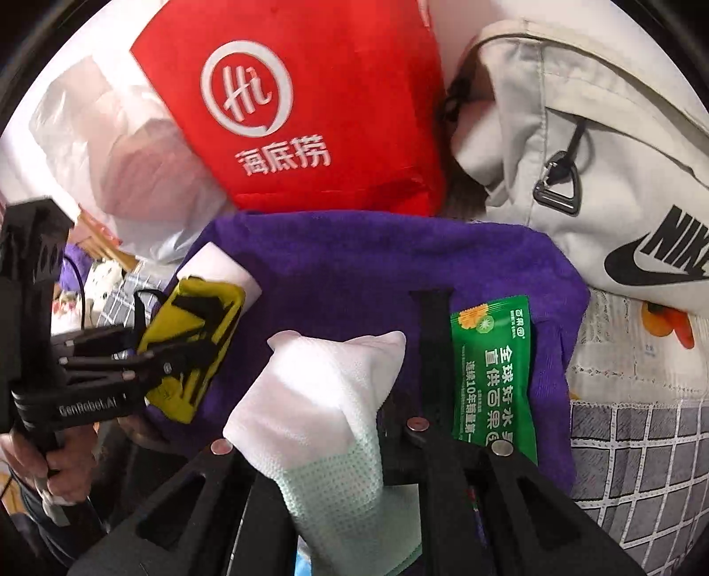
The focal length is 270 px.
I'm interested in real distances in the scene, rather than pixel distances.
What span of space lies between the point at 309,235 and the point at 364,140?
0.324 ft

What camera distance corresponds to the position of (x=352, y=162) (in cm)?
17.6

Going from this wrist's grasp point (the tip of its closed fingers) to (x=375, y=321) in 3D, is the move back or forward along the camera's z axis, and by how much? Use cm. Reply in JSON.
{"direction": "forward", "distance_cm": 6.2}

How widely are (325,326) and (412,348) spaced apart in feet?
0.21

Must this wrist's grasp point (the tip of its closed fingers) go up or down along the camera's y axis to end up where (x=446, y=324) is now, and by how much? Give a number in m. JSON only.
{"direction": "up", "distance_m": 0.021}

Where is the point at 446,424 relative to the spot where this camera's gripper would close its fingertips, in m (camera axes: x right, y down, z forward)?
(0.049, 0.035, 0.013)

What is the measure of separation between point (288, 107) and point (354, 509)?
0.702ft

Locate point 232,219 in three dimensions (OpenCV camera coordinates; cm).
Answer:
(-13.3, -8.5, 25.3)

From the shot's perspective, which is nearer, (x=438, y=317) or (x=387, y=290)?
(x=438, y=317)

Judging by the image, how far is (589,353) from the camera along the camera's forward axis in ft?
0.45

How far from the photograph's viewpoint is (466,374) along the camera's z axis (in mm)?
146

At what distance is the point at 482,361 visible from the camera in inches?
5.63

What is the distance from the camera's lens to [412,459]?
73 millimetres

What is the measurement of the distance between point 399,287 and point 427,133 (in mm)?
114

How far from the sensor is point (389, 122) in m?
0.14

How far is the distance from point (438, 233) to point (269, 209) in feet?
0.56

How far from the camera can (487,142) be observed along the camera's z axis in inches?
5.89

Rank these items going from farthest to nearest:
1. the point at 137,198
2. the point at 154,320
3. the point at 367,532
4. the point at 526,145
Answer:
the point at 137,198 → the point at 154,320 → the point at 526,145 → the point at 367,532

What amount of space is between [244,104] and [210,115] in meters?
0.04

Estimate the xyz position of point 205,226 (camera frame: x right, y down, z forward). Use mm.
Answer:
(-188, -92, 285)

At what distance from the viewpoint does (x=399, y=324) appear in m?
0.19

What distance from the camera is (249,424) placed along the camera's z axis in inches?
2.84

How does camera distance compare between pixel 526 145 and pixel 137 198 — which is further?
pixel 137 198

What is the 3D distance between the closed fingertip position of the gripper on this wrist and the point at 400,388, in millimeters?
44

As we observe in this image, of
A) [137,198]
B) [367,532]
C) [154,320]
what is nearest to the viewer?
[367,532]

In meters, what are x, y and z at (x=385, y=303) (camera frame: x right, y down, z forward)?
(0.018, 0.001, 0.197)

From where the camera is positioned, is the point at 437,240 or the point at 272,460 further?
the point at 437,240
